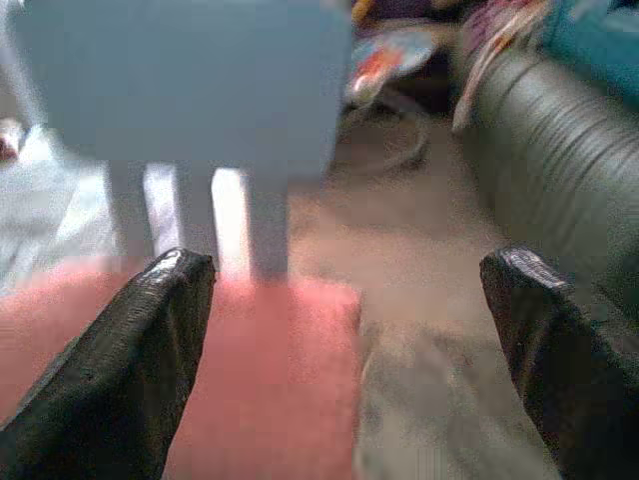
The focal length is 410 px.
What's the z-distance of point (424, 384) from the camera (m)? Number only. 0.714
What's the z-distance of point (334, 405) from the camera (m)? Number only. 0.320
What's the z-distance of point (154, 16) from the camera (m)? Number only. 0.349
